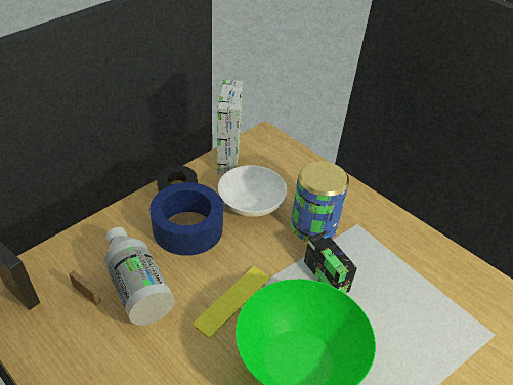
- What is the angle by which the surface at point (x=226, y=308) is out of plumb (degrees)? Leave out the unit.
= 90
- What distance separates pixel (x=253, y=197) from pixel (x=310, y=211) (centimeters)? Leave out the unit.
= 14.3
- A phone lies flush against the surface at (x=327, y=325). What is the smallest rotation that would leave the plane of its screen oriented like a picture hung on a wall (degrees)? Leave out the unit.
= 41
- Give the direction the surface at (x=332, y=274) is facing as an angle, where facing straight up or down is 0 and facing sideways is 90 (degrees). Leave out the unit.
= 89
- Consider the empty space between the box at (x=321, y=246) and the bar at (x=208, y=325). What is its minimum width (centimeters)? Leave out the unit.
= 6.2
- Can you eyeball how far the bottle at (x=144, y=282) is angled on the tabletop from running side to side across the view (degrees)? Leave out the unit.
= 61
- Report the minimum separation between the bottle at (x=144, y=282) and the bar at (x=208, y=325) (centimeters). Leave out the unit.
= 3.4
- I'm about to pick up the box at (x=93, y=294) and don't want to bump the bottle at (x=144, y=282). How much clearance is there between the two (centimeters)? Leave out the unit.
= 2.2
